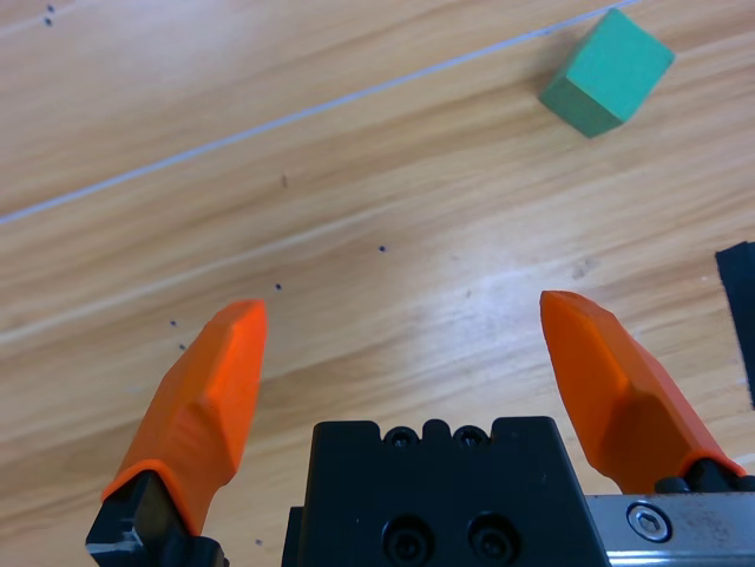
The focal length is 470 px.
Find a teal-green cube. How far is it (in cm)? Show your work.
Position in the image: (615, 67)
Opposite edges: (574, 52), (641, 103)
Size in the image = √((641 - 574)² + (103 - 52)²) = 84 px
True size ≈ 4.2 cm
Depth = focal length · true size / size in the image = 470 · 4.2 / 84 = 23.5 cm
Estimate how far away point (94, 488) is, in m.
0.30
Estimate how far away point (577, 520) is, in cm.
6.4
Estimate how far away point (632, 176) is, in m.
0.27
